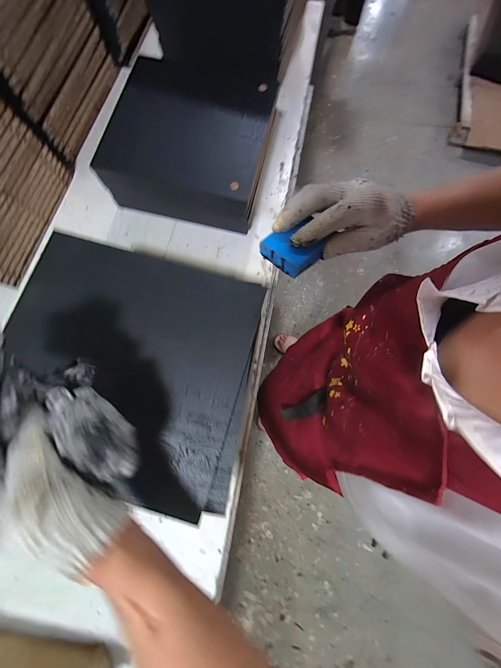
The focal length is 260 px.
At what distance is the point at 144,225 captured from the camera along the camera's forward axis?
0.547 meters

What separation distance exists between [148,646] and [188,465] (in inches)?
4.82

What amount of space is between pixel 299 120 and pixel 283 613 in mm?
1770

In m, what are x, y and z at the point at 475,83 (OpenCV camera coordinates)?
(1.336, -1.487, 1.536)

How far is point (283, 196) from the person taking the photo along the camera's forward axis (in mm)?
560

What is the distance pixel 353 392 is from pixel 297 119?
656mm

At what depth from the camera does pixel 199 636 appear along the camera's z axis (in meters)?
0.185

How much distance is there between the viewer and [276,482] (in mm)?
1212

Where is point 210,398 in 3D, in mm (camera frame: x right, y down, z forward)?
(-45, 72, 289)

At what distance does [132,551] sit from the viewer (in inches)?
7.33

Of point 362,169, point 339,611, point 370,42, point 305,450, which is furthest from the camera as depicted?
point 370,42

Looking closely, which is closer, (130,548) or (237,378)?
(130,548)

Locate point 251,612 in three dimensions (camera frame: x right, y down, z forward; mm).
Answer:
(5, 1185, 1099)

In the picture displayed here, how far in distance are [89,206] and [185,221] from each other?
0.212 m

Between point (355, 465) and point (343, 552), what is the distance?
1.303 metres

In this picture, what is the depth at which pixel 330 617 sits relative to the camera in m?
1.110

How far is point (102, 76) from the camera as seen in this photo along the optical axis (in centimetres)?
58.2

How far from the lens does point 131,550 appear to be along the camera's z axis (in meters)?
0.186

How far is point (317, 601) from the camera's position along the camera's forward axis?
111.6 cm

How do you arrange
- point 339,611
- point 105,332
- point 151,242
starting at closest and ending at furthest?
1. point 105,332
2. point 151,242
3. point 339,611

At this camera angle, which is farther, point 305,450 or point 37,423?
point 305,450

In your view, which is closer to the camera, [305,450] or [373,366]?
[373,366]

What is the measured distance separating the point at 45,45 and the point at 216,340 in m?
0.631
